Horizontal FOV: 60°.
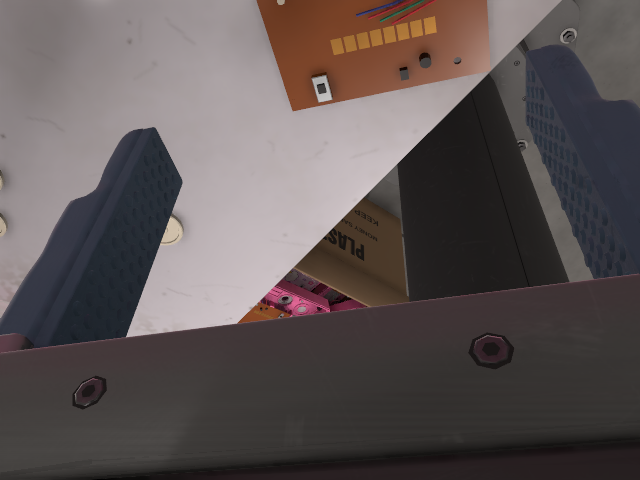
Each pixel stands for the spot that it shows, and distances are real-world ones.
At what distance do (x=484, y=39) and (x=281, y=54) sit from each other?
0.08 m

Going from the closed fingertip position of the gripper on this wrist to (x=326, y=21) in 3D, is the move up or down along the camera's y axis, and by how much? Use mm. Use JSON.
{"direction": "up", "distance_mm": 49}

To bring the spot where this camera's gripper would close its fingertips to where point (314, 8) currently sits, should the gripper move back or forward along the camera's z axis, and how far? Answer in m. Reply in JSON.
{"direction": "forward", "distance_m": 0.051}

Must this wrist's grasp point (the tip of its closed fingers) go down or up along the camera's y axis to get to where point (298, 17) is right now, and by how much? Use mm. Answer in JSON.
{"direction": "up", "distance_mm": 50}

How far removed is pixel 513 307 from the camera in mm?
66

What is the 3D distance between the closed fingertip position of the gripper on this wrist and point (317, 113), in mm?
85

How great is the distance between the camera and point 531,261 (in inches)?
21.27

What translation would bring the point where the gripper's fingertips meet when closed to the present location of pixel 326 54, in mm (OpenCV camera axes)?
(-2, -39, 63)

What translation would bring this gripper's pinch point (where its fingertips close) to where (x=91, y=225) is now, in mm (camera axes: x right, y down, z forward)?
(-55, 29, -27)

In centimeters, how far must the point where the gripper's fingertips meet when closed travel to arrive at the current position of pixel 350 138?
9.1

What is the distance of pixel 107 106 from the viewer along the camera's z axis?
23.6cm

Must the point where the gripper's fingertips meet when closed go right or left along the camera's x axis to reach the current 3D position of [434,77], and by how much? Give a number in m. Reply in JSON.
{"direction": "right", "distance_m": 0.040}

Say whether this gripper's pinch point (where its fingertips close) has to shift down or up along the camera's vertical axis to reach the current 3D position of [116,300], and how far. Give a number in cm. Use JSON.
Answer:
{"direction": "down", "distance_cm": 4.5}

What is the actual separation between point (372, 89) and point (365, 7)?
0.107ft

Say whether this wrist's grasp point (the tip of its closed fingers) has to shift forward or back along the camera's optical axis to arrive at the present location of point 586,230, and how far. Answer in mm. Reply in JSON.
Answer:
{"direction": "back", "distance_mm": 46}

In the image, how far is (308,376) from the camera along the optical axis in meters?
0.07

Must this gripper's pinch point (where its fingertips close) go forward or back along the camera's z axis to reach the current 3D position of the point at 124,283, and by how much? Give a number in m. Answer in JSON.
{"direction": "back", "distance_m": 0.024}

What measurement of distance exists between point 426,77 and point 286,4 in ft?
0.20

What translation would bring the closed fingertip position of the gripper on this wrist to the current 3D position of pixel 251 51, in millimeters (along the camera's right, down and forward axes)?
(-31, -41, 65)

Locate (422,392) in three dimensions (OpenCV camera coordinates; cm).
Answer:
(1.1, 1.7, 6.0)
